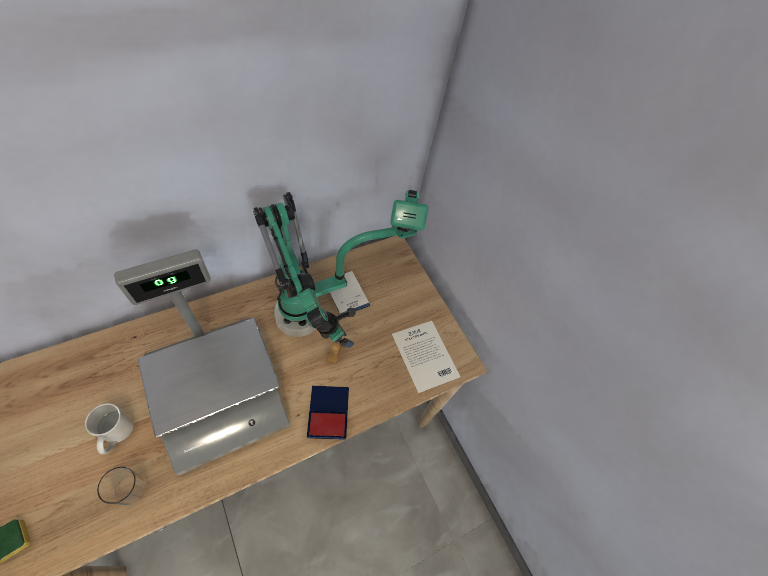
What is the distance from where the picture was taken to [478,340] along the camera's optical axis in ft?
4.676

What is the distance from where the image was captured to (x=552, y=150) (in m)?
0.875

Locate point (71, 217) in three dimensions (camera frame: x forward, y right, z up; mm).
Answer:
(940, -699, 158)

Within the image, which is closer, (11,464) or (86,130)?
(86,130)

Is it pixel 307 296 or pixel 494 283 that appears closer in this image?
pixel 307 296

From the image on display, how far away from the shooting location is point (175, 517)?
1.037 metres

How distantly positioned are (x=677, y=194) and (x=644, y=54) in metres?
0.224

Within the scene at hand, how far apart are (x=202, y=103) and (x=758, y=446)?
1192 mm

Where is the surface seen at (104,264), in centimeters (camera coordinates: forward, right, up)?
(108.9, -72.4, 6.1)

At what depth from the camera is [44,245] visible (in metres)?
0.966

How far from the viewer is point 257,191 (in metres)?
1.124

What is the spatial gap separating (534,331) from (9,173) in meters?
1.217

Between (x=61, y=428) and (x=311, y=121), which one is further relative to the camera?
(x=61, y=428)

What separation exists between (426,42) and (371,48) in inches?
5.70

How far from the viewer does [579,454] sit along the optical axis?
1.129 meters

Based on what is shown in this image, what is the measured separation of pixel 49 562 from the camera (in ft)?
3.162

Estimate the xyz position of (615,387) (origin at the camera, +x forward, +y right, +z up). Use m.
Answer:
(0.933, 0.514, -0.221)

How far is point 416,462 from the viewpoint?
1891 millimetres

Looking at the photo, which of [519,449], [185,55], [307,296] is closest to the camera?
[185,55]

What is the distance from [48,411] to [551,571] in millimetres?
1685

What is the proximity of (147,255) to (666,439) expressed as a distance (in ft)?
4.275

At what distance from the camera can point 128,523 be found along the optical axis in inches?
40.15

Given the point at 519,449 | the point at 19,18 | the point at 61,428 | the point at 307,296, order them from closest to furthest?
the point at 19,18
the point at 307,296
the point at 61,428
the point at 519,449
